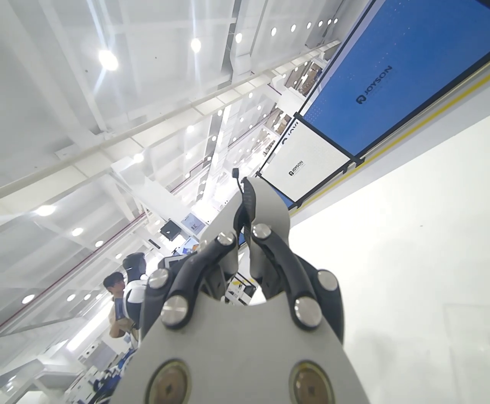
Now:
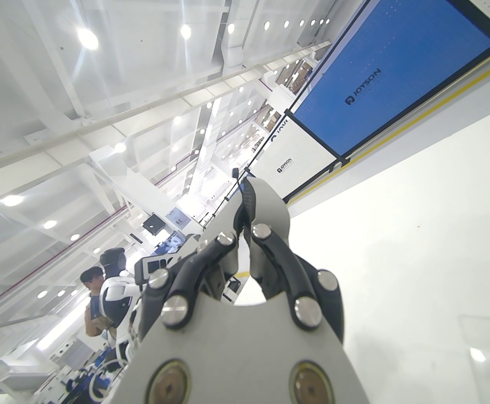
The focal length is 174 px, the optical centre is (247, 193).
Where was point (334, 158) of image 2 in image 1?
[348, 159]
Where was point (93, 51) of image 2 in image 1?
[113, 71]
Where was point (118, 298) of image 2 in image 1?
[140, 301]
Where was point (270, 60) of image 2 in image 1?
[278, 64]
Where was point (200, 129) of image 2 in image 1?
[212, 136]
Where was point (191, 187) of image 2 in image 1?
[205, 193]
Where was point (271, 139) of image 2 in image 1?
[282, 142]
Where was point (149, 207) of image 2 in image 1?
[166, 213]
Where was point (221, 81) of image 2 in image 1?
[231, 88]
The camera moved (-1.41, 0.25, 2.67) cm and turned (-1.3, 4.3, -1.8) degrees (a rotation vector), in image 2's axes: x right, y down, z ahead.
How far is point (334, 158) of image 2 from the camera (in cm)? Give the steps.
Same point in image 1: (348, 159)
Lens distortion: small
With the camera's turn undone = (348, 159) rotated by (1.3, -4.3, 1.8) degrees = (333, 159)
Disparity in x = 333 - 334 = -1 px, too small to triangulate
Depth: about 239.9 cm
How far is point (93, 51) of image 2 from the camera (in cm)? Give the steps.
Same point in image 1: (113, 71)
Lens distortion: too large to triangulate
Depth: about 307.6 cm
